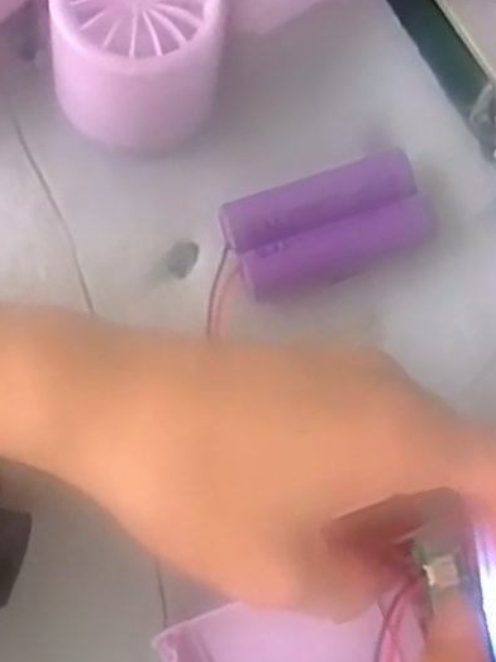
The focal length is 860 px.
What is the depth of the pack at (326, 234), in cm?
29.5
